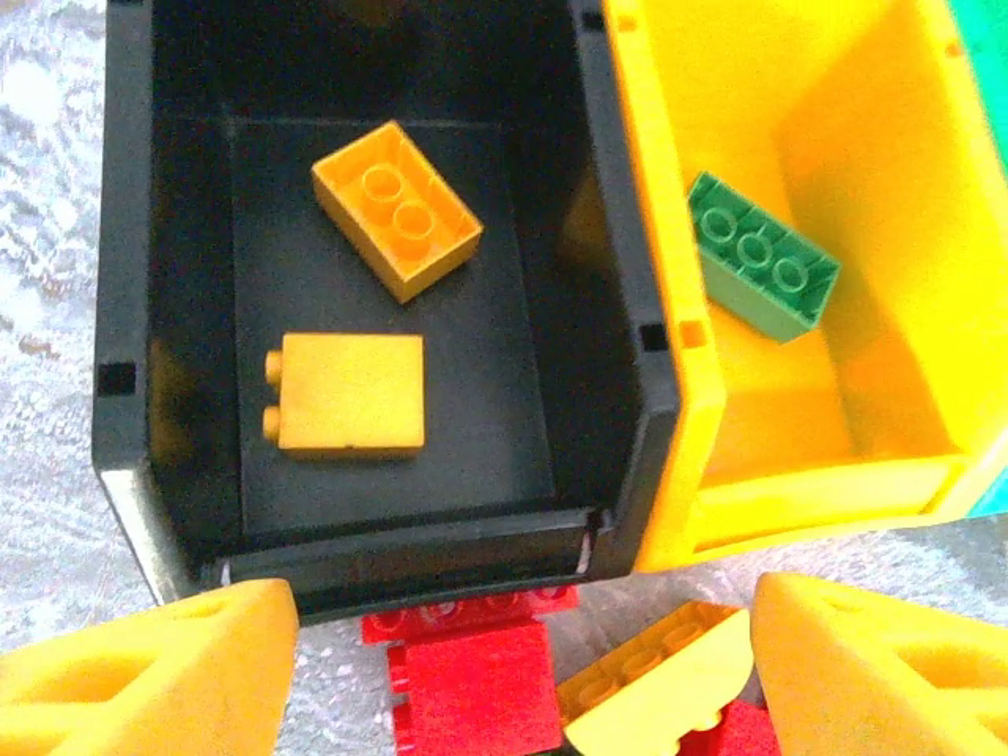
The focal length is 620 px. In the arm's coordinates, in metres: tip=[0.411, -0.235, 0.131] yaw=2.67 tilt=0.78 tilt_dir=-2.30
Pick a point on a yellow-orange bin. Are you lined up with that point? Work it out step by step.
Yellow-orange bin: pixel (945, 315)
Spot straight below the gripper: (450, 595)
Gap right in the image ≈ 0.154 m
Gap up in the image ≈ 0.084 m
Image right, in the arm's axes = (cos(yaw), sin(yaw)) = (cos(2.67), sin(2.67)) = (-0.891, 0.454)
Image up, in the arm's axes = (-sin(yaw), cos(yaw)) = (-0.454, -0.891)
Move = gap right * image right + gap up * image up = 0.154 * (-0.891, 0.454) + 0.084 * (-0.454, -0.891) = (-0.175, -0.005) m
New position = tip + move = (0.411, -0.235) + (-0.175, -0.005) = (0.236, -0.240) m
Length of the move = sqrt((-0.175)^2 + (-0.005)^2) = 0.175 m
Lined up (within 0.02 m)? 0.175 >= 0.02, so no
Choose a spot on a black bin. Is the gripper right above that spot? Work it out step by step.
Black bin: pixel (175, 396)
Spot straight below the gripper: (450, 595)
Gap right in the image ≈ -0.065 m
Gap up in the image ≈ 0.042 m
Image right, in the arm's axes = (cos(yaw), sin(yaw)) = (cos(2.67), sin(2.67)) = (-0.891, 0.454)
Image up, in the arm's axes = (-sin(yaw), cos(yaw)) = (-0.454, -0.891)
Move = gap right * image right + gap up * image up = -0.065 * (-0.891, 0.454) + 0.042 * (-0.454, -0.891) = (0.039, -0.067) m
New position = tip + move = (0.411, -0.235) + (0.039, -0.067) = (0.450, -0.302) m
Length of the move = sqrt(0.039^2 + (-0.067)^2) = 0.078 m
Lined up (within 0.02 m)? 0.078 >= 0.02, so no
